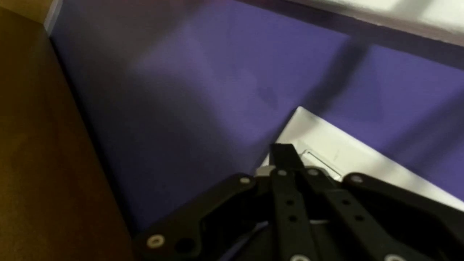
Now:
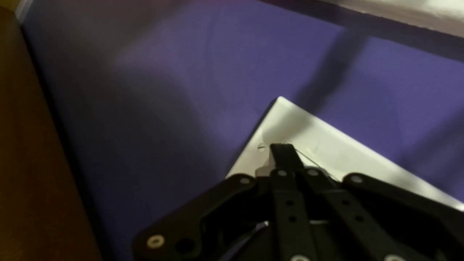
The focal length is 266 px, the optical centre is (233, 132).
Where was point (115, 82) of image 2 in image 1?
[139, 90]
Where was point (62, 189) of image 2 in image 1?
[97, 189]
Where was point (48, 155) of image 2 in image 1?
[82, 159]
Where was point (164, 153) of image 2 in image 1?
[186, 156]
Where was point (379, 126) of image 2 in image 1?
[384, 129]
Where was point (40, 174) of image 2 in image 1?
[77, 177]
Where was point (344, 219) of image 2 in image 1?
on the gripper
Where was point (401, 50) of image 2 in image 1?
[404, 57]
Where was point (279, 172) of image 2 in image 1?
on the gripper
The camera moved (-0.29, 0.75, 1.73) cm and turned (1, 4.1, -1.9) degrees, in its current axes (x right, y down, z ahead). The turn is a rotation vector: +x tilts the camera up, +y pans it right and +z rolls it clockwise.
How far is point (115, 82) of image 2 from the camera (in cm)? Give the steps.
Match in image 1: (139, 90)
Lens distortion: small
Corrected for the turn = (139, 90) rotated by (-1, -4.1, 1.9) degrees = (119, 90)
Disparity in y = 90 - 82 = 8 px, too small to triangulate
Estimated depth ≈ 36.1 cm
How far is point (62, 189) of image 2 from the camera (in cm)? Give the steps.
Match in image 1: (97, 189)
Lens distortion: small
Corrected for the turn = (97, 189) rotated by (-1, -4.1, 1.9) degrees = (69, 191)
Disparity in x = 69 - 62 = 7 px, too small to triangulate
Estimated depth ≈ 31.7 cm
